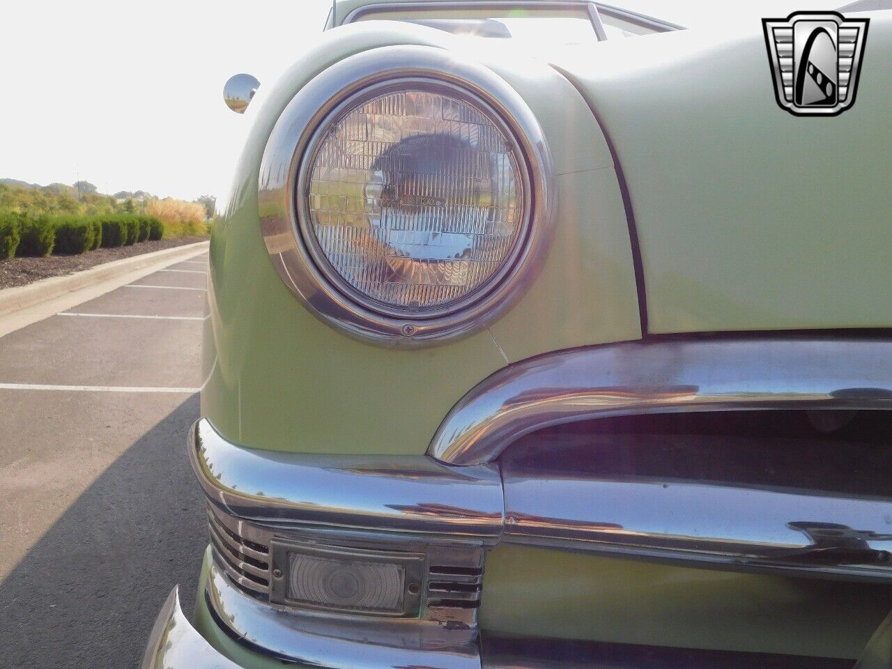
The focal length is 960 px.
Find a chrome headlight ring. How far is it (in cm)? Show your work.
Position in the image: (295, 209)
Edge pixels: (341, 329), (453, 54)
Size in the image = sqrt((453 - 341)^2 + (329 - 54)^2) = 297 px
Actual size ≈ 23.0 cm
Distance = focal length * actual size / size in the image = 960 * 23.0 / 297 = 74.3 cm
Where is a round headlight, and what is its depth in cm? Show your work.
Position in the image: (408, 194)
Edge pixels: (381, 47), (432, 341)
Size in the image = sqrt((432 - 381)^2 + (341 - 47)^2) = 298 px
Actual size ≈ 23.1 cm
Distance = focal length * actual size / size in the image = 960 * 23.1 / 298 = 74.4 cm
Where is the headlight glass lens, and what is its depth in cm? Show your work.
Position in the image: (416, 200)
Edge pixels: (378, 95), (457, 306)
Size in the image = sqrt((457 - 378)^2 + (306 - 95)^2) = 225 px
Actual size ≈ 17.5 cm
Distance = focal length * actual size / size in the image = 960 * 17.5 / 225 = 74.7 cm
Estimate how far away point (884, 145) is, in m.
0.752
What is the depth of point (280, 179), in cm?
74.6
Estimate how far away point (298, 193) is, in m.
0.743
